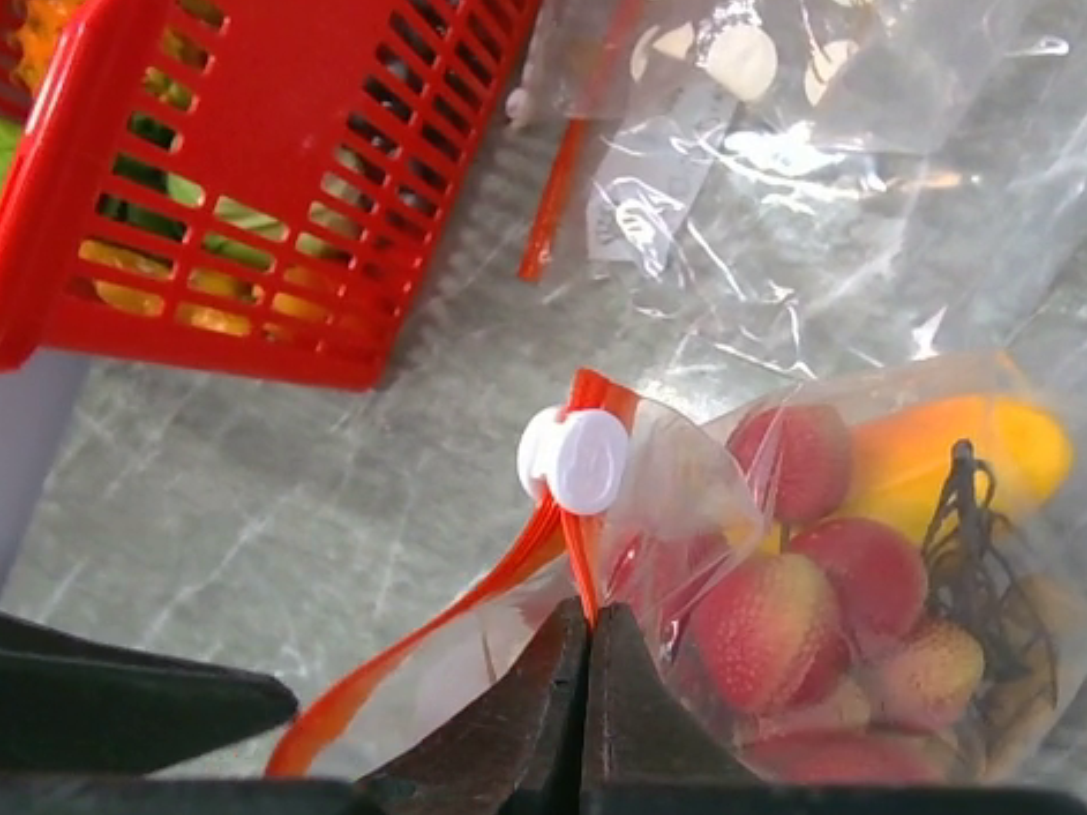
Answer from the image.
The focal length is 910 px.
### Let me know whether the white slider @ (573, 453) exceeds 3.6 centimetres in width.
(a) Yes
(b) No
b

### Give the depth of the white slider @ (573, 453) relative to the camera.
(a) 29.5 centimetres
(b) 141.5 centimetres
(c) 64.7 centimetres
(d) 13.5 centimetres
d

